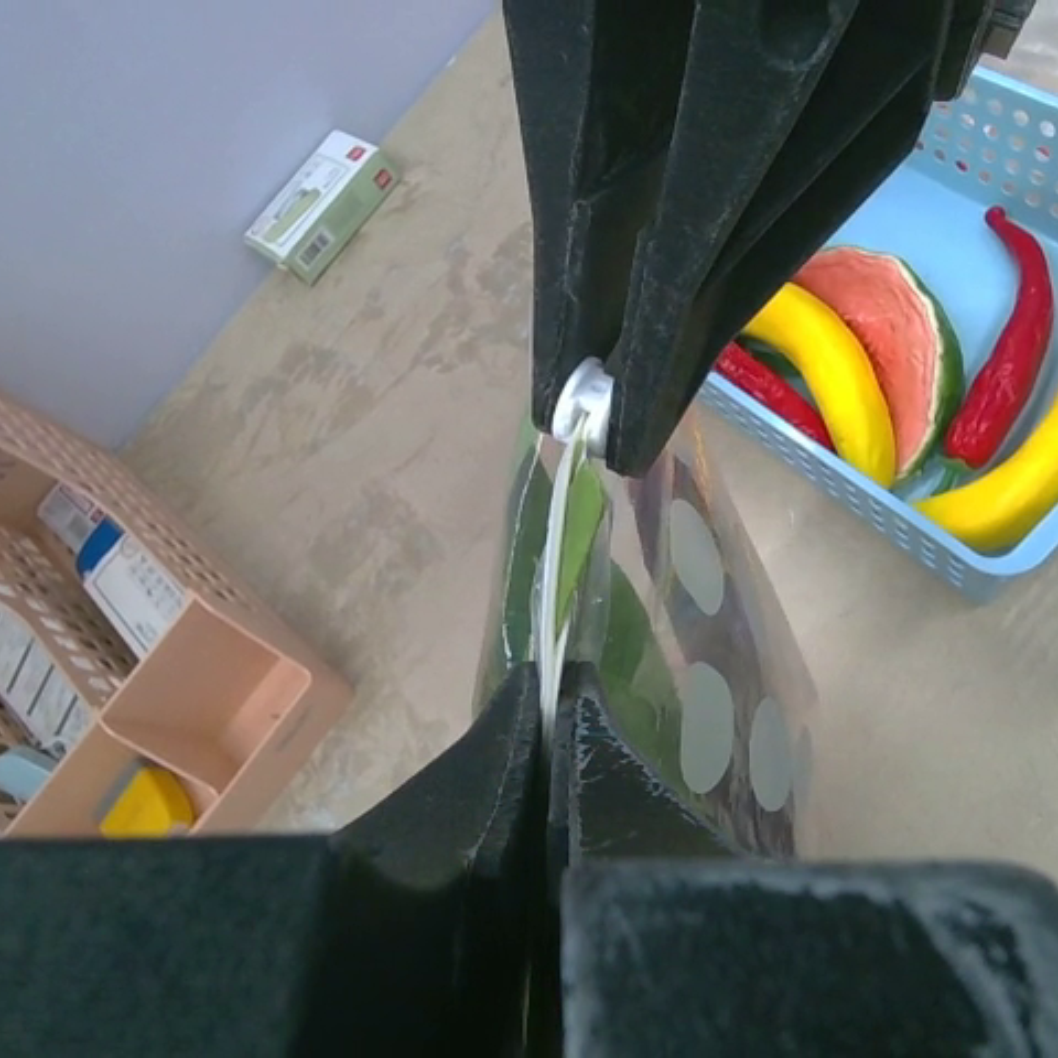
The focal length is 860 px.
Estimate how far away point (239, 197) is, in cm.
63.2
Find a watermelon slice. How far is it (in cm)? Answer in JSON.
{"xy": [902, 325], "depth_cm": 43.9}
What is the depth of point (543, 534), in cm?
14.9
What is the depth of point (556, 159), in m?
0.116
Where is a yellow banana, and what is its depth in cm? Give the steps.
Location: (799, 325)
Endpoints: (816, 401), (868, 361)
Apparent size = sqrt((868 - 816)**2 + (401 - 361)**2) = 66 px
True size ~ 3.3 cm
Depth = focal length * true size / apparent size = 860 * 3.3 / 66 = 43.0 cm
